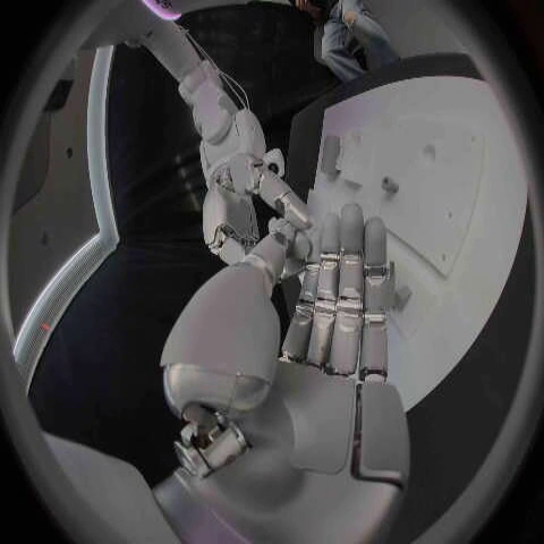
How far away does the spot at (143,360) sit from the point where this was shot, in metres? 0.597m
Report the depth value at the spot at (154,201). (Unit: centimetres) 117.3cm
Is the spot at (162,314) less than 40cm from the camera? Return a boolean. false
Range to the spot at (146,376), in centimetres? 55.1cm
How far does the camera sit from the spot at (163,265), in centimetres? 113.5cm
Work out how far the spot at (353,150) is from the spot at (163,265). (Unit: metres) 1.441m
